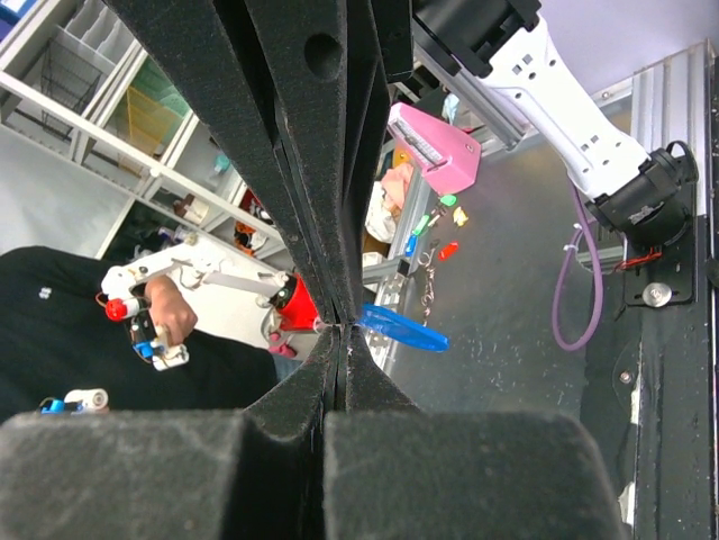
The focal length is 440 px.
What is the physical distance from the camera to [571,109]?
0.387 metres

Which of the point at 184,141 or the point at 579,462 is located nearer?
the point at 579,462

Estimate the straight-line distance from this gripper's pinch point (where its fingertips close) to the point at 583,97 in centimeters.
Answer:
35.4

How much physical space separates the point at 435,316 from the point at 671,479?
0.415 m

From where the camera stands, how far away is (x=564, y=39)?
25.87 inches

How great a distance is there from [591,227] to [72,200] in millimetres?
2334

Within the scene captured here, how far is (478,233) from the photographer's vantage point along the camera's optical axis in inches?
30.96

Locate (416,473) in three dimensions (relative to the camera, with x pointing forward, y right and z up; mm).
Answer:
(31, 4, -14)

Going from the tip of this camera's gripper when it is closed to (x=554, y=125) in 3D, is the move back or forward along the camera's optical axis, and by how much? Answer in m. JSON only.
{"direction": "forward", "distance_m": 0.252}

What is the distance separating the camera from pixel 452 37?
1.111ft

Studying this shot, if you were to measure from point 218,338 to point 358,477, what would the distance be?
1.127 m

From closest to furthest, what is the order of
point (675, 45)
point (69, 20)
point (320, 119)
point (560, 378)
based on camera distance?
point (320, 119)
point (560, 378)
point (675, 45)
point (69, 20)

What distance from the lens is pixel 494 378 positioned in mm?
622

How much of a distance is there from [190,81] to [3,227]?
97.68 inches

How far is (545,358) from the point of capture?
22.64 inches

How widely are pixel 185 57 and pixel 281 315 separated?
1054 millimetres

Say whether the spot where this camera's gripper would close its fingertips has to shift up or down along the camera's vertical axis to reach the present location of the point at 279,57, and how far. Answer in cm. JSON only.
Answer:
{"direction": "up", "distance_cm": 6.3}

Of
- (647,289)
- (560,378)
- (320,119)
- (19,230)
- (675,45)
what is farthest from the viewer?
(19,230)

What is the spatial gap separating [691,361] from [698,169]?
0.244m

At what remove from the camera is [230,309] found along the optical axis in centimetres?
223.2

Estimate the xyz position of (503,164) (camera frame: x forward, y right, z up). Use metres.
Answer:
(0.818, 0.263, 0.200)

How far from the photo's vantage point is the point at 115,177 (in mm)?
2005

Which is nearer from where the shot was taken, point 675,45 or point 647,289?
point 647,289

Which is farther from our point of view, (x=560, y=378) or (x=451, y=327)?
(x=451, y=327)

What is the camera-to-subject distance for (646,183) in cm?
43.1

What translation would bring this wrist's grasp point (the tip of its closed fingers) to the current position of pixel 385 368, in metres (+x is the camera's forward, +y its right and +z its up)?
(0.675, 0.050, -0.159)

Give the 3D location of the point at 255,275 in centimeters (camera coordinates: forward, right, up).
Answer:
(103.2, -25.0, -0.6)
